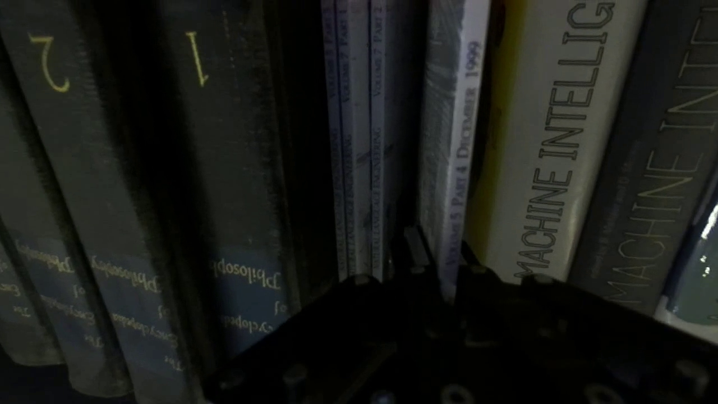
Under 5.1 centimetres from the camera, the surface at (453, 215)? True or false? False
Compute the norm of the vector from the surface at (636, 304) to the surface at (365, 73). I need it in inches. About 6.7 inches
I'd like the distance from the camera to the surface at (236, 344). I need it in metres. About 0.171 metres
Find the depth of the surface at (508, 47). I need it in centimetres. About 16.1 centimetres
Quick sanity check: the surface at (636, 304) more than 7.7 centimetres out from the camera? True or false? True
